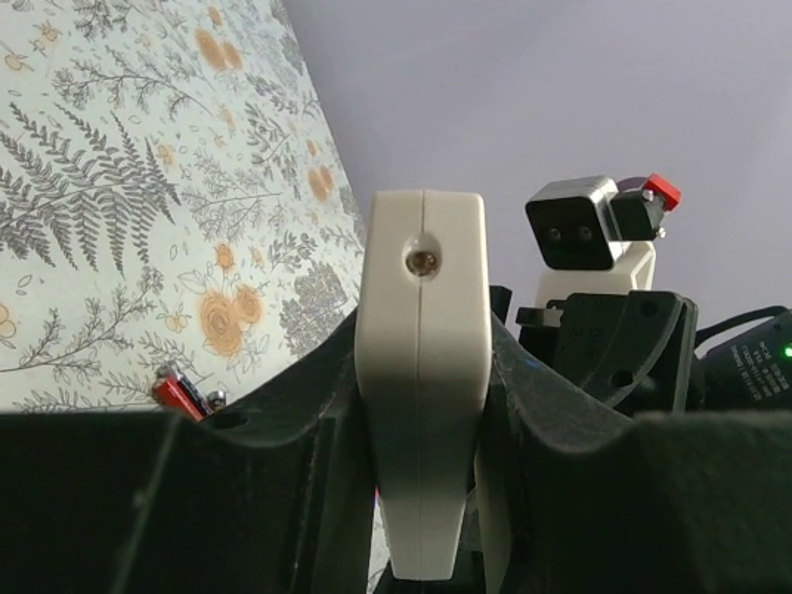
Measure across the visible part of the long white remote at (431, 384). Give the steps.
Physical size ≈ 1.9 cm
Edges: (358, 384), (488, 384)
Apparent size = 488 − 358 = 130 px
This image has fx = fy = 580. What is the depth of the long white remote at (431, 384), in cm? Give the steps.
Depth = focal length × physical size ÷ apparent size = 580 × 1.9 ÷ 130 = 8.5 cm
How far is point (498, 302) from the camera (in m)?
0.283
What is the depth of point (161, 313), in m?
0.335
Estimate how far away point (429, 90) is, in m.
0.775
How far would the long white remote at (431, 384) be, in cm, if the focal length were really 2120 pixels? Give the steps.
Depth = focal length × physical size ÷ apparent size = 2120 × 1.9 ÷ 130 = 31.0 cm
